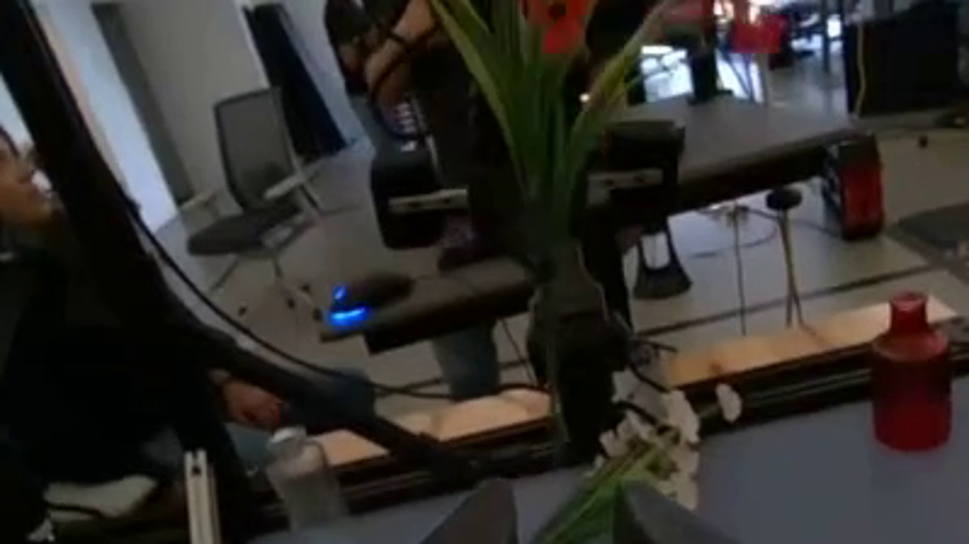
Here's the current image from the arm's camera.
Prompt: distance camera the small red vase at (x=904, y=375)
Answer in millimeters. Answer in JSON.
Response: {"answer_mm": 625}

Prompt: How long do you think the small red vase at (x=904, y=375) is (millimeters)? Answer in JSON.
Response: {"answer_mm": 130}

